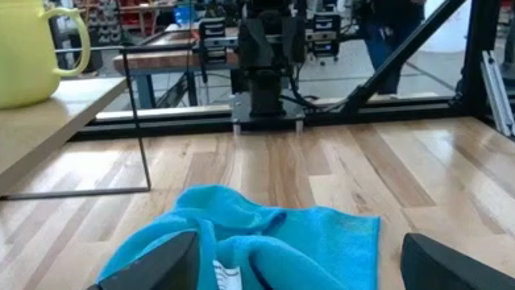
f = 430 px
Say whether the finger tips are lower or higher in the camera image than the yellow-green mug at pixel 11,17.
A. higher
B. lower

B

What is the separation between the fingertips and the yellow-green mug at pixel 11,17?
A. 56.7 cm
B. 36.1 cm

B

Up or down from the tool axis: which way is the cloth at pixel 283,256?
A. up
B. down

B

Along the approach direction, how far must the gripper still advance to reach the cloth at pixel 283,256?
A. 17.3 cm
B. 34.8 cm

A

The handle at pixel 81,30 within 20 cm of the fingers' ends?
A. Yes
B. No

B

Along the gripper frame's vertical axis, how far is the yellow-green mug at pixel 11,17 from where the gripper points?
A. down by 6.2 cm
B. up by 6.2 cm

B

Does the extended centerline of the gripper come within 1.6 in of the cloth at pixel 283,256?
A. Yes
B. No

B

